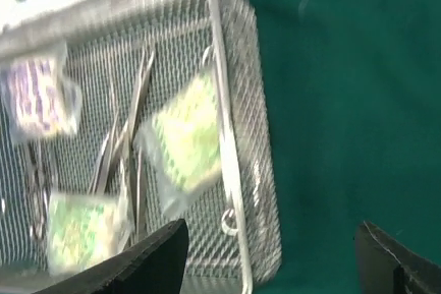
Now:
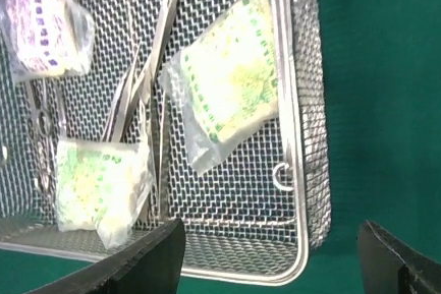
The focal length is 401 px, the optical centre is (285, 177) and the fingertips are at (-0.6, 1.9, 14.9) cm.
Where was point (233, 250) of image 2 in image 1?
[194, 286]
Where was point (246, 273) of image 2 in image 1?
out of view
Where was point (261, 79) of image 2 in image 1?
[215, 139]
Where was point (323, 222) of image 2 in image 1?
[270, 259]
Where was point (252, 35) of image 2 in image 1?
[207, 102]
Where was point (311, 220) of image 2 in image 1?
[254, 257]
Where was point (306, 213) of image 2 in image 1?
[248, 251]
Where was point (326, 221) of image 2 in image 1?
[273, 259]
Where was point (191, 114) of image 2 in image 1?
[163, 168]
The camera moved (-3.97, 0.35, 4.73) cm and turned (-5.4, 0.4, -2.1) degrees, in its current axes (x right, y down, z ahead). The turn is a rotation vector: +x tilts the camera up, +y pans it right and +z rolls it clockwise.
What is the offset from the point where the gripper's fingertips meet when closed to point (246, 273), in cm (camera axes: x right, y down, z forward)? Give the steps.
Match in image 1: out of view, so can't triangulate
Depth by eye ≈ 25.4 cm
Right of the camera = (x − centre x) × depth / focal length = (246 − 285) × 25.4 / 401 = -2.5 cm
Down from the camera = (y − centre y) × depth / focal length = (273 − 177) × 25.4 / 401 = 6.1 cm
Offset = (right, down, depth) − fingertips = (-2.5, 6.1, 25.4) − (-0.6, 1.9, 14.9) = (-1.9, 4.2, 10.5) cm
Between the fingers? no
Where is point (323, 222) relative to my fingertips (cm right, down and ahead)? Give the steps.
Match in image 1: (270, 259)
Lens distortion: small
With the camera's turn undone = (270, 259) rotated by (5.4, -0.4, 2.1) degrees = (265, 220)
Parallax in x = 265 − 323 = -58 px
Pixels from centre = 265 − 285 = -20 px
Depth = (focal length × move right − pixels from centre × move ahead) / parallax = (401 × (-3.97) − (-20) × 4.73) / (-58) = (-1591.97 − (-94.6)) / (-58) = -1497.37 / (-58) = 25.8 cm
Right of the camera = (x − centre x) × depth / focal length = (323 − 285) × 25.8 / 401 = 2.4 cm
Down from the camera = (y − centre y) × depth / focal length = (222 − 177) × 25.8 / 401 = 2.9 cm
Offset = (right, down, depth) − fingertips = (2.4, 2.9, 25.8) − (-0.6, 1.9, 14.9) = (3.0, 1.0, 10.9) cm
Between the fingers? no
